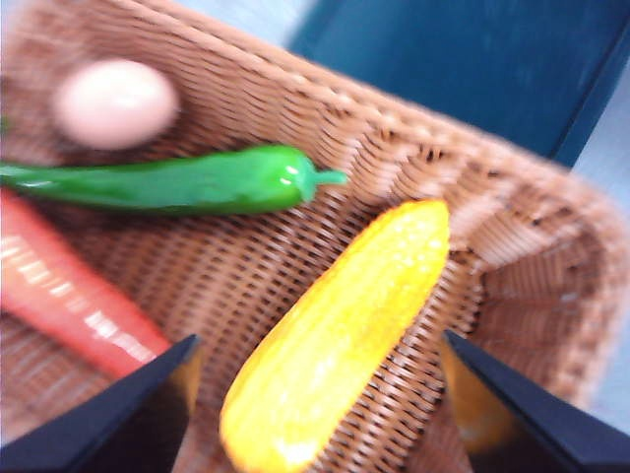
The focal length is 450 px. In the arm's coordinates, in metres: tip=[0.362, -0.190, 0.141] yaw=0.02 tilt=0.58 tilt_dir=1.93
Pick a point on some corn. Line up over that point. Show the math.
Corn: pixel (339, 335)
Going straight down, the gripper lands at: (358, 335)
Error right in the image ≈ -0.008 m
Error up in the image ≈ 0.000 m
Image right, in the arm's axes = (cos(yaw), sin(yaw)) = (cos(0.02), sin(0.02)) = (1.000, 0.020)
Image up, in the arm's axes = (-sin(yaw), cos(yaw)) = (-0.020, 1.000)
Move = error right × image right + error up × image up = -0.008 × (1.000, 0.020) + 0.000 × (-0.020, 1.000) = (-0.008, 0.000) m
New position = tip + move = (0.362, -0.190) + (-0.008, 0.000) = (0.354, -0.190) m
Length of the move = √((-0.008)² + 0.000²) = 0.008 m
Lined up before moving (within 0.02 m)? 0.008 < 0.02, so yes
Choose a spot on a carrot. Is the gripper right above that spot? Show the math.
Carrot: pixel (70, 297)
Going straight down, the gripper lands at: (358, 335)
Error right in the image ≈ -0.134 m
Error up in the image ≈ 0.019 m
Image right, in the arm's axes = (cos(yaw), sin(yaw)) = (cos(0.02), sin(0.02)) = (1.000, 0.020)
Image up, in the arm's axes = (-sin(yaw), cos(yaw)) = (-0.020, 1.000)
Move = error right × image right + error up × image up = -0.134 × (1.000, 0.020) + 0.019 × (-0.020, 1.000) = (-0.134, 0.016) m
New position = tip + move = (0.362, -0.190) + (-0.134, 0.016) = (0.228, -0.174) m
Length of the move = √((-0.134)² + 0.016²) = 0.135 m
Lined up (within 0.02 m)? 0.135 ≥ 0.02, so no
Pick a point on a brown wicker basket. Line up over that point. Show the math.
Brown wicker basket: pixel (512, 227)
Going straight down, the gripper lands at: (358, 335)
Error right in the image ≈ 0.065 m
Error up in the image ≈ 0.045 m
Image right, in the arm's axes = (cos(yaw), sin(yaw)) = (cos(0.02), sin(0.02)) = (1.000, 0.020)
Image up, in the arm's axes = (-sin(yaw), cos(yaw)) = (-0.020, 1.000)
Move = error right × image right + error up × image up = 0.065 × (1.000, 0.020) + 0.045 × (-0.020, 1.000) = (0.064, 0.046) m
New position = tip + move = (0.362, -0.190) + (0.064, 0.046) = (0.426, -0.144) m
Length of the move = √(0.064² + 0.046²) = 0.079 m
Lined up before moving (within 0.02 m)? 0.079 ≥ 0.02, so no
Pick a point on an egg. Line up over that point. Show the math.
Egg: pixel (117, 102)
Going straight down, the gripper lands at: (358, 335)
Error right in the image ≈ -0.117 m
Error up in the image ≈ 0.113 m
Image right, in the arm's axes = (cos(yaw), sin(yaw)) = (cos(0.02), sin(0.02)) = (1.000, 0.020)
Image up, in the arm's axes = (-sin(yaw), cos(yaw)) = (-0.020, 1.000)
Move = error right × image right + error up × image up = -0.117 × (1.000, 0.020) + 0.113 × (-0.020, 1.000) = (-0.119, 0.111) m
New position = tip + move = (0.362, -0.190) + (-0.119, 0.111) = (0.243, -0.079) m
Length of the move = √((-0.119)² + 0.111²) = 0.163 m
Lined up before moving (within 0.02 m)? 0.163 ≥ 0.02, so no
